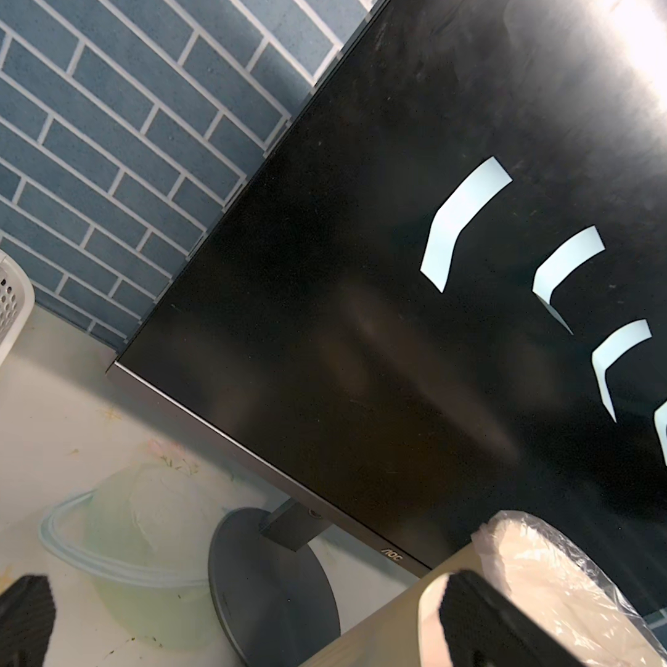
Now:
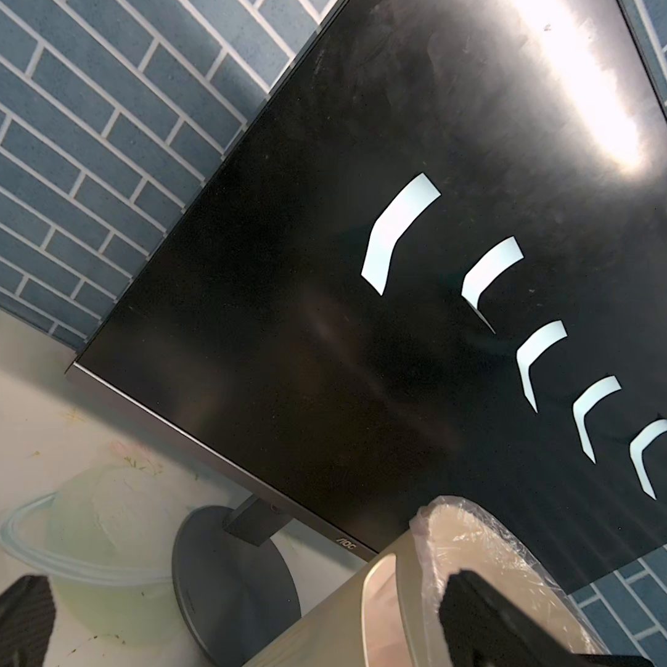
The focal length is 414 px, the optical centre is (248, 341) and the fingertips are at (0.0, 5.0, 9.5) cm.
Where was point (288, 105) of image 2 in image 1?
[345, 86]
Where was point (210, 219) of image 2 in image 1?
[256, 212]
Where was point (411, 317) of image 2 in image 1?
[473, 316]
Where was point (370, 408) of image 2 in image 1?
[422, 413]
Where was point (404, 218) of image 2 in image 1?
[469, 208]
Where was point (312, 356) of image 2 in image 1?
[358, 356]
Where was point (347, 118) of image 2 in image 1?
[409, 98]
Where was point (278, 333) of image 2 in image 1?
[322, 332]
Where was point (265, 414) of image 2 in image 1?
[307, 416]
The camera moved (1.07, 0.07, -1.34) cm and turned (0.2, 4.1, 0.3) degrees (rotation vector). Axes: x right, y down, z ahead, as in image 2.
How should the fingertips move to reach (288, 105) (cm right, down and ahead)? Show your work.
Match in image 1: (345, 86)
Lens distortion: small
Without the rotation = (345, 86) rotated by (-0.2, -4.1, -0.3) degrees = (313, 91)
Shift in x = 313 - 288 = 25 px
Pixels from centre = 313 - 248 = 65 px
Depth = (focal length · move right - pixels from centre · move ahead) / shift = (414 · 1.07 - 65 · (-1.34)) / 25 = (442.98 - (-87.1)) / 25 = 530.08 / 25 = 21.2 cm
Right of the camera ≈ 2.1 cm
Down from the camera ≈ -11.3 cm
Offset = (right, down, depth) - fingertips = (2.1, -11.3, 21.2) - (0.0, 5.0, 9.5) = (2.1, -16.3, 11.7) cm
Between the fingers? no
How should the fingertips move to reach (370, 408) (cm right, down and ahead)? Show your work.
Match in image 1: (422, 413)
Lens distortion: small
Without the rotation = (422, 413) rotated by (-0.2, -4.1, -0.3) degrees = (389, 412)
Shift in x = 389 - 370 = 19 px
Pixels from centre = 389 - 248 = 141 px
Depth = (focal length · move right - pixels from centre · move ahead) / shift = (414 · 1.07 - 141 · (-1.34)) / 19 = (442.98 - (-188.94)) / 19 = 631.92 / 19 = 33.3 cm
Right of the camera ≈ 9.8 cm
Down from the camera ≈ 5.0 cm
Offset = (right, down, depth) - fingertips = (9.8, 5.0, 33.3) - (0.0, 5.0, 9.5) = (9.8, 0.0, 23.8) cm
Between the fingers? no
